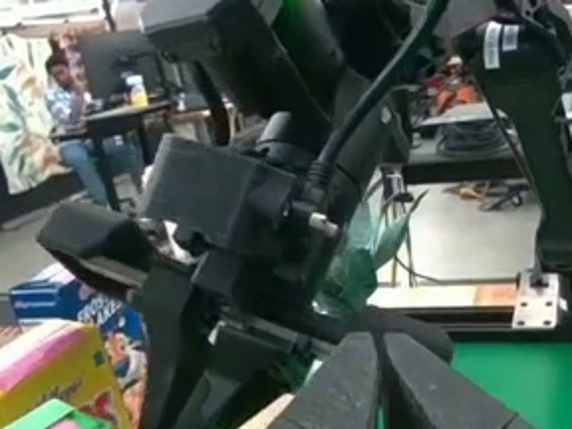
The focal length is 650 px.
| nearer item, the point at (44, 161) vs the point at (449, 126) | the point at (449, 126) |
| depth order the point at (310, 191) vs the point at (489, 143) - farther | the point at (489, 143) |
| the point at (374, 225) distance to camera | 0.72 m |
| depth to the point at (358, 366) | 0.09 m |
| distance camera to the point at (32, 80) | 5.93 m |
| real distance the point at (489, 143) to the point at (44, 161) | 5.43 m |
